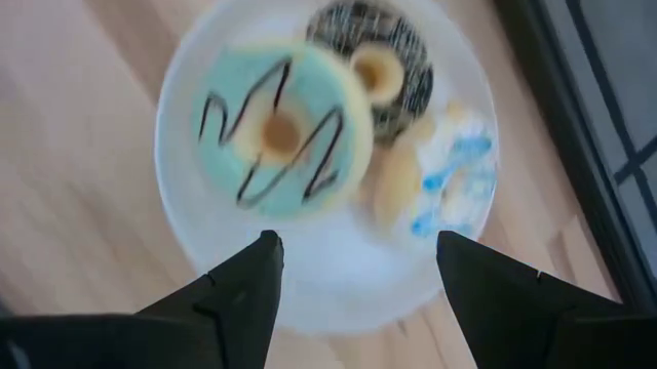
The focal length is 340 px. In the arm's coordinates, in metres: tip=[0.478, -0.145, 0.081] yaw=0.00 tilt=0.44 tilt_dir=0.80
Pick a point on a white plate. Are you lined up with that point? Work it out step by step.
White plate: pixel (205, 241)
Where the gripper would land: (302, 214)
Error right in the picture: about -0.050 m
Error up in the picture: about -0.009 m
Picture right, in the arm's axes = (cos(yaw), sin(yaw)) = (cos(0.00), sin(0.00)) = (1.000, 0.000)
Picture up, in the arm's axes = (-sin(yaw), cos(yaw)) = (0.000, 1.000)
Move = error right * picture right + error up * picture up = -0.050 * (1.000, 0.000) + (-0.009) * (0.000, 1.000) = (-0.050, -0.009) m
Target = tip + move = (0.478, -0.145) + (-0.050, -0.009) = (0.428, -0.154) m
Length of the move = sqrt((-0.050)^2 + (-0.009)^2) = 0.051 m
Lined up (within 0.02 m)? 0.051 >= 0.02, so no
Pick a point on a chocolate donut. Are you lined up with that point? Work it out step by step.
Chocolate donut: pixel (375, 62)
Where the gripper would land: (302, 214)
Error right in the picture: about 0.033 m
Error up in the picture: about 0.080 m
Picture right, in the arm's axes = (cos(yaw), sin(yaw)) = (cos(0.00), sin(0.00)) = (1.000, 0.000)
Picture up, in the arm's axes = (-sin(yaw), cos(yaw)) = (0.000, 1.000)
Move = error right * picture right + error up * picture up = 0.033 * (1.000, 0.000) + 0.080 * (0.000, 1.000) = (0.033, 0.080) m
Target = tip + move = (0.478, -0.145) + (0.033, 0.080) = (0.511, -0.065) m
Length of the move = sqrt(0.033^2 + 0.080^2) = 0.087 m
Lined up (within 0.02 m)? 0.087 >= 0.02, so no
